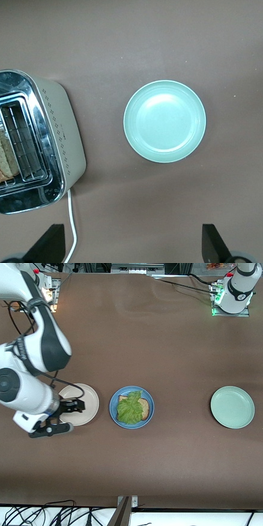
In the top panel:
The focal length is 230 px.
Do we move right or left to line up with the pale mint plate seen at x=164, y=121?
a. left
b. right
b

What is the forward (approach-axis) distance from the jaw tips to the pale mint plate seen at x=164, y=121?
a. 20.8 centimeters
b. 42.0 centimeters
b

